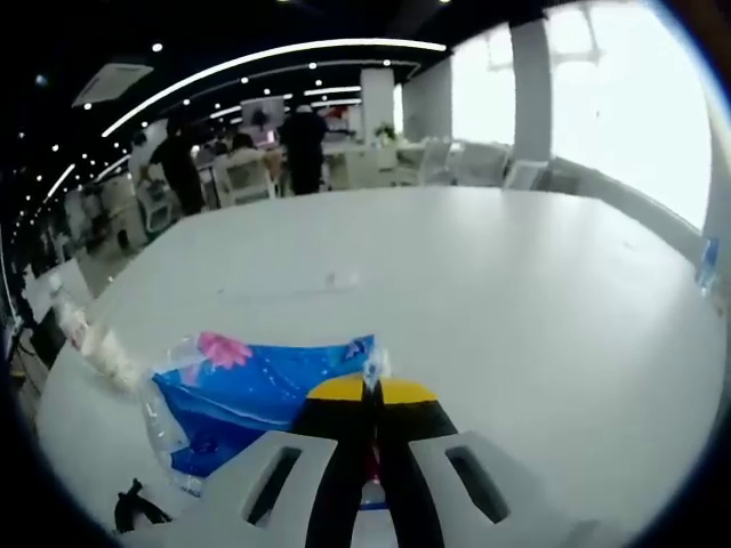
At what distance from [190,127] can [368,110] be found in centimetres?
386.9

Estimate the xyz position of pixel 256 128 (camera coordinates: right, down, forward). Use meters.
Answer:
(-1.457, -1.808, 2.477)

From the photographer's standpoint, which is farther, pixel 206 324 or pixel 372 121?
pixel 372 121

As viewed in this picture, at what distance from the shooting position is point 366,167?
2765 mm

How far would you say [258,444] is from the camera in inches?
2.00

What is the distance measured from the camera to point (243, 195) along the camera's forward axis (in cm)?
207.1

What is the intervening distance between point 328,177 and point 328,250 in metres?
2.569

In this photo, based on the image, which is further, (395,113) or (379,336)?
(395,113)

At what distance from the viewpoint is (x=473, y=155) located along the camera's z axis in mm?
1832

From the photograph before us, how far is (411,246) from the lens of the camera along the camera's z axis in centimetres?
46.4

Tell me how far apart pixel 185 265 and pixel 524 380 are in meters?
0.660

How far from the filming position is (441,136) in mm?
3993

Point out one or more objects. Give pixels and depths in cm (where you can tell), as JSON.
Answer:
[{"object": "table", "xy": [514, 296], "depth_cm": 31.7}, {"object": "blue packet", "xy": [257, 394]}]

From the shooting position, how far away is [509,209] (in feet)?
2.187

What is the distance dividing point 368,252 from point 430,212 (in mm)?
271

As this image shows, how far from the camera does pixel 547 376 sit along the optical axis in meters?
0.196

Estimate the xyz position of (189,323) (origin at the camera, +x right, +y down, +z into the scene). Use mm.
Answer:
(-279, 84, 291)

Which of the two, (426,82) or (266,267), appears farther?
(426,82)
